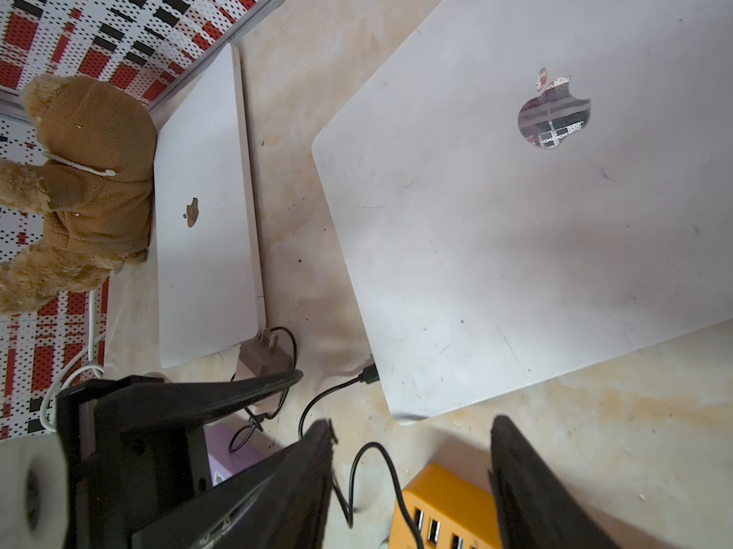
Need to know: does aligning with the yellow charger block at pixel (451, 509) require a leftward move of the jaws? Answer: No
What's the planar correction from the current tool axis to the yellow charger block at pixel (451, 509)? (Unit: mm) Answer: Right: 22 millimetres / down: 83 millimetres
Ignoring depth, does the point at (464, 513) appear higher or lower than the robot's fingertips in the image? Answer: Lower
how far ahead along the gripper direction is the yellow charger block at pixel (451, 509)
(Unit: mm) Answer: 27 millimetres
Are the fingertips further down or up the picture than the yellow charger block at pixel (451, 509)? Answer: Up
